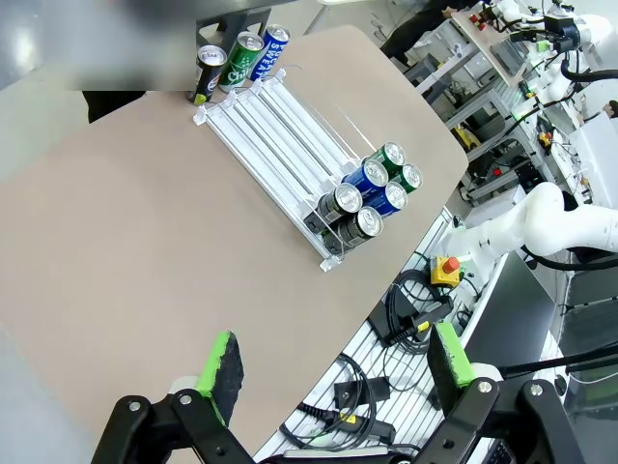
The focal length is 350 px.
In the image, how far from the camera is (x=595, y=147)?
76.26 inches

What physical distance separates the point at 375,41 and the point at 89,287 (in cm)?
305.2

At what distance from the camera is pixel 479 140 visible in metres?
2.691

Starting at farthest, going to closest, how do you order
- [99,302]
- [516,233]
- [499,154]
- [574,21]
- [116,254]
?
[499,154]
[516,233]
[574,21]
[116,254]
[99,302]

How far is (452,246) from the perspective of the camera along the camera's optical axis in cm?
102.3

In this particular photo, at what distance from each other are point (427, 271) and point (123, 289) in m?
0.811

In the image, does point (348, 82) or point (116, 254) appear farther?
point (348, 82)

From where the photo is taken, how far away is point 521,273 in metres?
1.111

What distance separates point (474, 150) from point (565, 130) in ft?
3.020

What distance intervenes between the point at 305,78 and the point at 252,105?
0.191m

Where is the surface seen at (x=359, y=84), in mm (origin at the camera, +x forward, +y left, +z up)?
(882, -138, 411)

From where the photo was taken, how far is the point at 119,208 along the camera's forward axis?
0.495m

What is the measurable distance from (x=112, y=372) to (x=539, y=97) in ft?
9.285

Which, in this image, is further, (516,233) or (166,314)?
(516,233)

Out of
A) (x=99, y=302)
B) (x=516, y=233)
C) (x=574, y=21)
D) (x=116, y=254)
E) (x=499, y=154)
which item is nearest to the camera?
(x=99, y=302)

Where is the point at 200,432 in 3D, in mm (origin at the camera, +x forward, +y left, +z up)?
(87, 31, -56)

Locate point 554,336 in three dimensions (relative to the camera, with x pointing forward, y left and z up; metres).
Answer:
(2.737, -2.415, -0.987)

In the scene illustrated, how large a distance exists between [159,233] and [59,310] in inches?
7.93

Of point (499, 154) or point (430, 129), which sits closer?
point (430, 129)

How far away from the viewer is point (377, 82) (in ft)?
3.038

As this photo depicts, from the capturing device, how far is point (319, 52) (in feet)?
2.778

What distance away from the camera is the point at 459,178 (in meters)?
0.972

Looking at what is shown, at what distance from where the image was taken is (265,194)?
2.073 feet
